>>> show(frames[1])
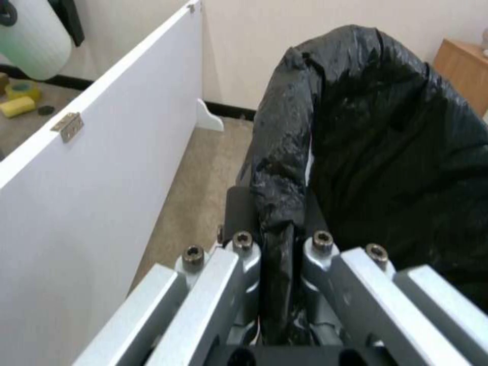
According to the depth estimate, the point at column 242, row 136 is 1175 mm from the camera.
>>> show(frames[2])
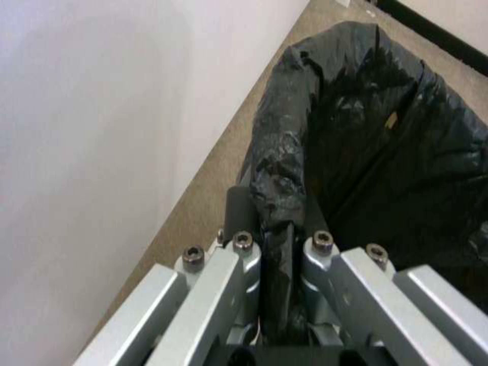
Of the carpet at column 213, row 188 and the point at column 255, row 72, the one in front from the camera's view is the carpet at column 213, row 188.
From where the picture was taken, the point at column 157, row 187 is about 424 mm away.
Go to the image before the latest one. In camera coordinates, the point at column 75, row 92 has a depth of 1236 mm.
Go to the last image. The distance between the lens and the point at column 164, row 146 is 378 mm.
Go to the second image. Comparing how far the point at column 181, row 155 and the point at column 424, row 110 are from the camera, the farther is the point at column 181, row 155.
